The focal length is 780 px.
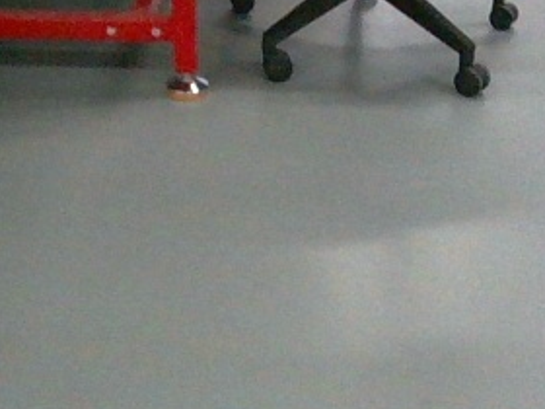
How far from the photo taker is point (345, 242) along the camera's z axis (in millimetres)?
1086

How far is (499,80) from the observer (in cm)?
153.0

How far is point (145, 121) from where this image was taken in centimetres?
135.6

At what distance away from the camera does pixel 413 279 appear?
1.03 metres

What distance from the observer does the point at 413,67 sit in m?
1.57

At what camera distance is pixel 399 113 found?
1.40 m

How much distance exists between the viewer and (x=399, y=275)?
1.03 meters
